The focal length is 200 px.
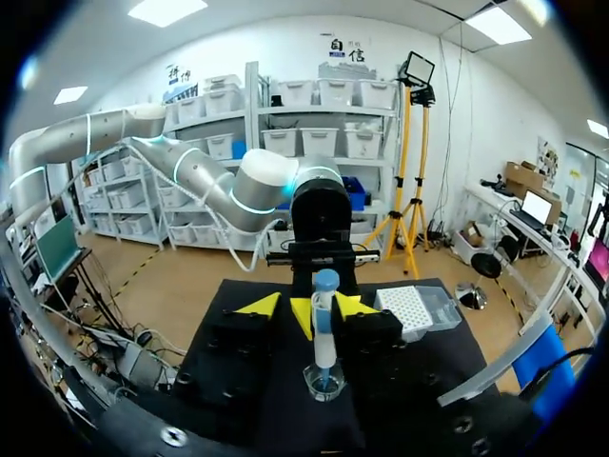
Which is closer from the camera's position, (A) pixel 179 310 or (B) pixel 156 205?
(A) pixel 179 310

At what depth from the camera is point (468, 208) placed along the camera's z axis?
1977mm

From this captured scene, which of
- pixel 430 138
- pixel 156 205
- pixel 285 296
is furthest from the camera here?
pixel 156 205

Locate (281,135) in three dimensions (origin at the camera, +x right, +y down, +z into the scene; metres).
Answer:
(-0.216, -0.686, 1.469)

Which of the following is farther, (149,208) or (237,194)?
(149,208)

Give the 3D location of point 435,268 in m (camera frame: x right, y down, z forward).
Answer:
(1.276, 0.464, 1.696)

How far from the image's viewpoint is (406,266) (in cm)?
172.5

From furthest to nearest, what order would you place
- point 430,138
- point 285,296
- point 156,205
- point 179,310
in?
1. point 156,205
2. point 430,138
3. point 179,310
4. point 285,296

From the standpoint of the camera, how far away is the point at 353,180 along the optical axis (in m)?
1.974

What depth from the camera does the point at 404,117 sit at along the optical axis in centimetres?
124.4

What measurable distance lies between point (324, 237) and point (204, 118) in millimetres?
1755

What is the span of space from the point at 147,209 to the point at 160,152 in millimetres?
2133

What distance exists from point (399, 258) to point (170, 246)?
267.9 centimetres

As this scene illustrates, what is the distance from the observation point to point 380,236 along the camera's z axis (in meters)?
1.953

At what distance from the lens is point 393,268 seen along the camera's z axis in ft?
5.788

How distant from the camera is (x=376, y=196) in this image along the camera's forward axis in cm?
202.8

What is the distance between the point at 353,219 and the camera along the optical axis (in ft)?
7.005

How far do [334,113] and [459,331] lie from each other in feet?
6.224

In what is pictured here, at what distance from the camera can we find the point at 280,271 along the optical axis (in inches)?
68.67

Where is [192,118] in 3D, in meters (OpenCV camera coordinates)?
(-1.067, -0.960, 1.442)

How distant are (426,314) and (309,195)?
1.216 feet

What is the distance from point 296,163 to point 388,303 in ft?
1.168

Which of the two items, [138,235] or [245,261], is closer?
[245,261]
